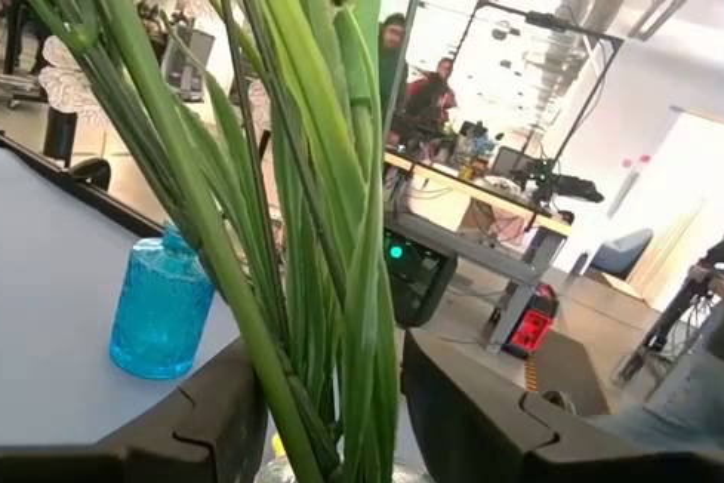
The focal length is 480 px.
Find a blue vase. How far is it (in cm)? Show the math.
Pixel: (166, 294)
Opposite edges: (122, 292), (207, 312)
Apparent span = √((207 - 122)² + (312 - 292)²) = 87 px
Actual span ≈ 5.8 cm
Depth = focal length × actual span / apparent span = 480 × 5.8 / 87 = 32.0 cm
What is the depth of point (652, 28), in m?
3.390
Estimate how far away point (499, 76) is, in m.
3.455
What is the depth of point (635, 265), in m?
3.674
